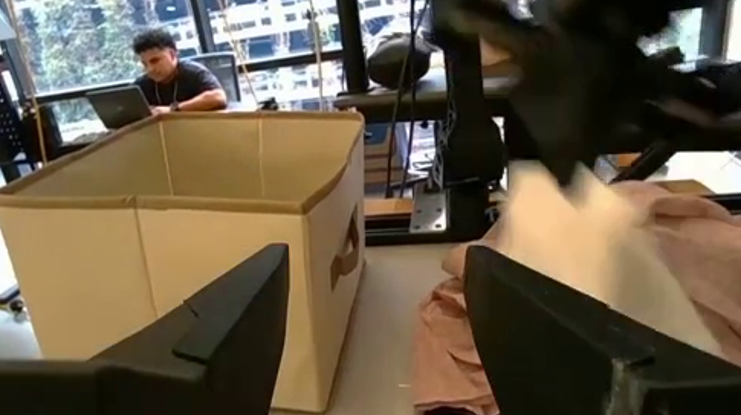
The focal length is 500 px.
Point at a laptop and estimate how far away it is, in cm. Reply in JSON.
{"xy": [121, 107], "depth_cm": 254.2}
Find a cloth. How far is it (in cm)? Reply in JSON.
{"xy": [735, 269], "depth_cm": 41.9}
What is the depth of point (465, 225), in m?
0.686
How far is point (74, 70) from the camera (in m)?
3.643
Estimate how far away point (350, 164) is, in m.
0.499
